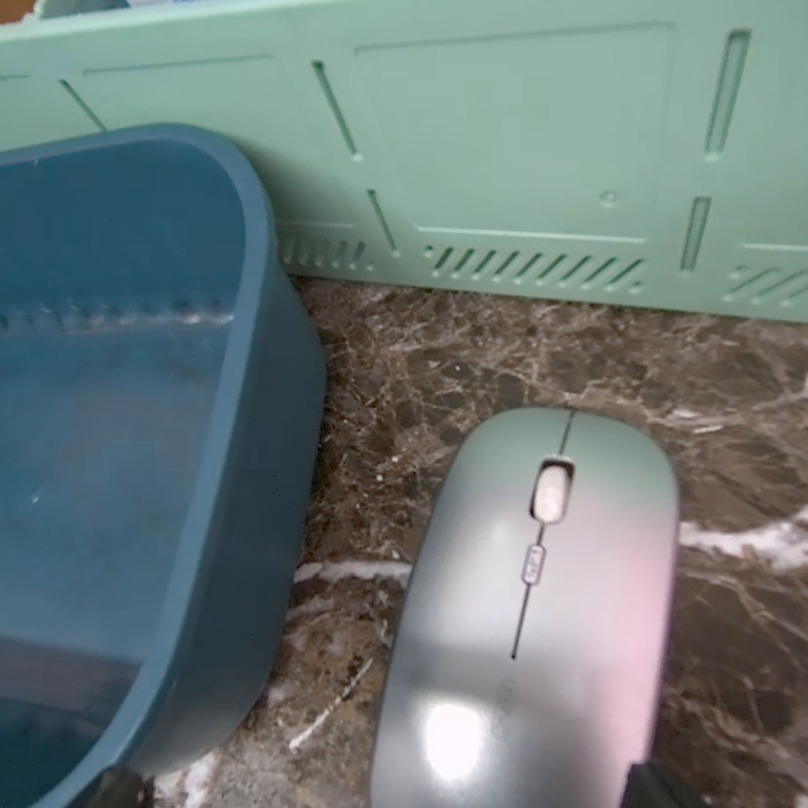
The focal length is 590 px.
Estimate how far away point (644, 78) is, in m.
0.11
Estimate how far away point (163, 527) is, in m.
0.20
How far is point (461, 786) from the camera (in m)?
0.12
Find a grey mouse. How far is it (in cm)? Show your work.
Pixel: (533, 647)
Edges: (394, 643), (658, 700)
Size in the image = sqrt((658 - 394)^2 + (700 - 643)^2) = 270 px
True size: about 5.6 cm
Depth = focal length * true size / size in the image = 590 * 5.6 / 270 = 12.2 cm
